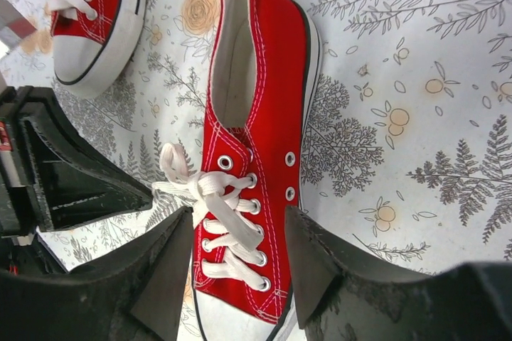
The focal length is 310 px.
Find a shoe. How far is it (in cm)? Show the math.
Location: (97, 25)
Opposite edges: (53, 49), (134, 49)
Size in the image = 134 − 53 = 81 px
True size ≈ 7.5 cm
Distance = focal length × true size / size in the image = 310 × 7.5 / 81 = 28.7 cm
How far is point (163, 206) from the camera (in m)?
0.289
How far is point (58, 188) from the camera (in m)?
0.233
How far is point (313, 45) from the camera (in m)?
0.188
